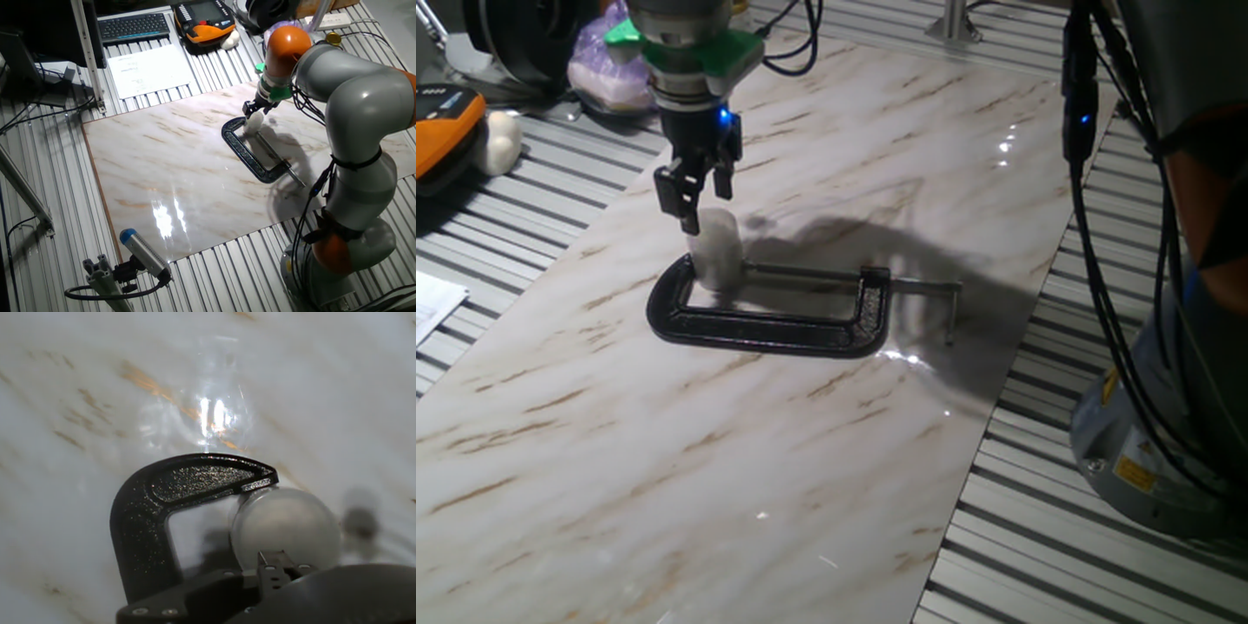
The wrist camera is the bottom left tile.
In the real scene, point 71,326 and point 287,492 are separated by 8.7 inches, point to point.
In camera coordinates, the lid at pixel 284,524 has a depth of 9.9 inches.
As far as I can tell, point 189,326 is 12.8 inches from the camera.
The camera sees point 72,570 at a depth of 12.7 inches.
The estimated depth of point 393,343 from the camera is 12.8 inches.
A string stretched from the lid at pixel 284,524 to point 72,570 would measure 7.2 inches.
